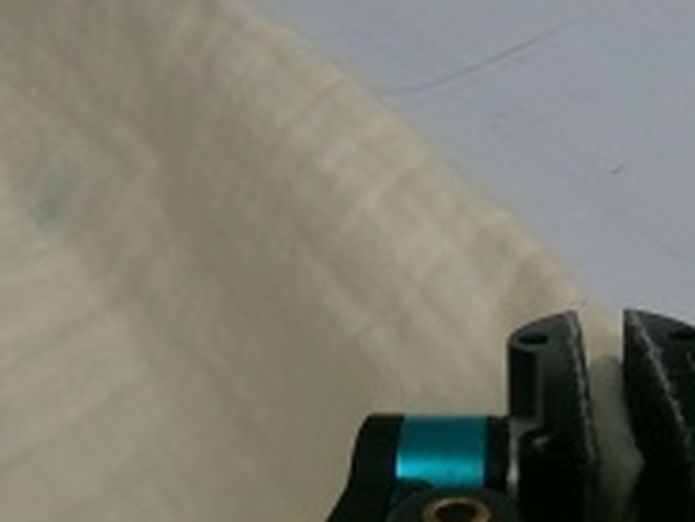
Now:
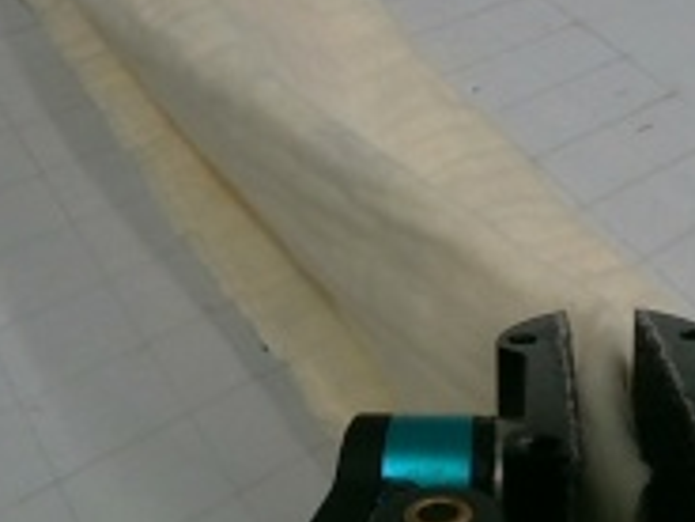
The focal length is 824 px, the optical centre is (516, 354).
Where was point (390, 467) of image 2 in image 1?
on the gripper
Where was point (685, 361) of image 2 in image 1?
on the gripper
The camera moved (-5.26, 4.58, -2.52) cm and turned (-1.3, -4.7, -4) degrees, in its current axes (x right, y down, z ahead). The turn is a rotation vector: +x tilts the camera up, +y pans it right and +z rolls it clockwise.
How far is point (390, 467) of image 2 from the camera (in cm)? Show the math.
Match in image 1: it moves with the camera, so can't triangulate
Depth by eye ≈ 7.8 cm
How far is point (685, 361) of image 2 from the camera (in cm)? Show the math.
Match in image 1: it moves with the camera, so can't triangulate
Depth by eye ≈ 9.1 cm
